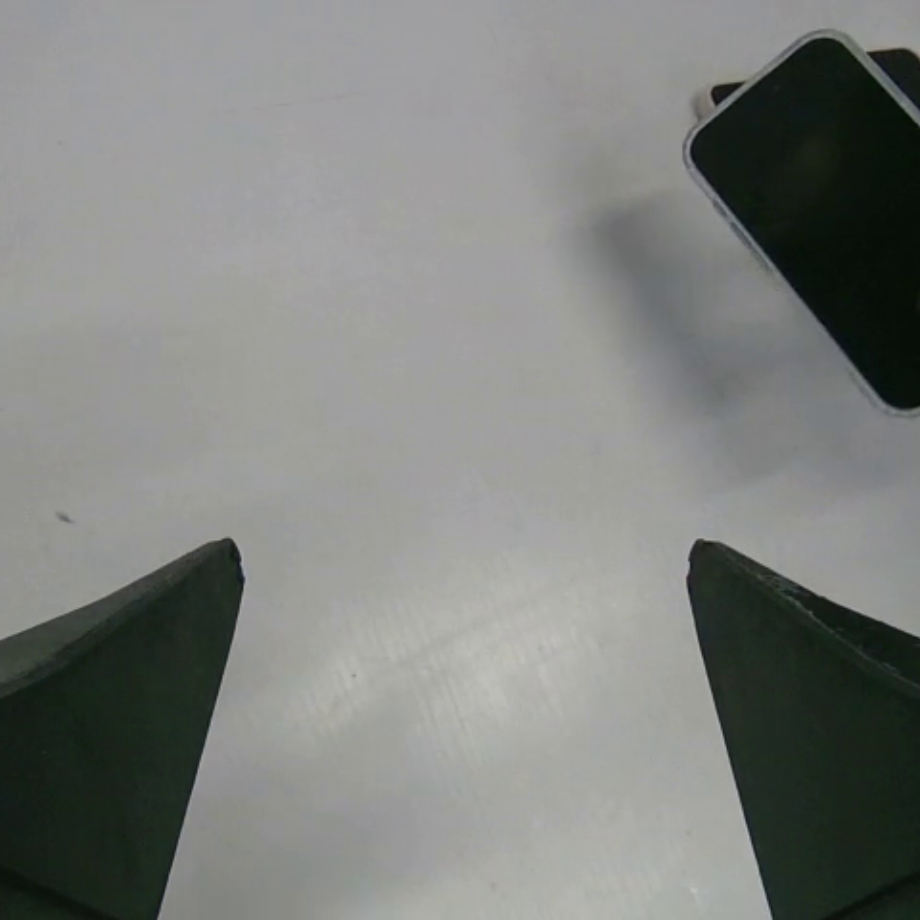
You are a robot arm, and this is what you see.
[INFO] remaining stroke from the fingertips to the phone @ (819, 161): 7.8 inches
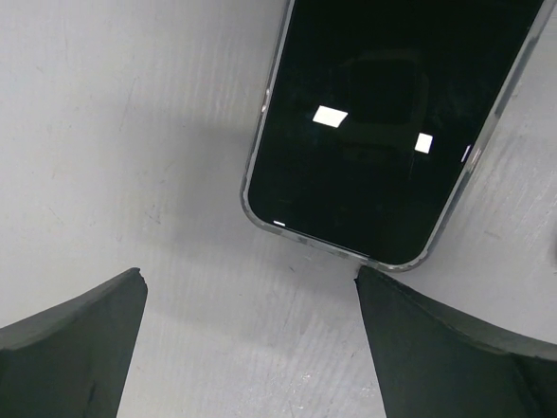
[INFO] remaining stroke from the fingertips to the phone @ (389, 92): 1.3 inches
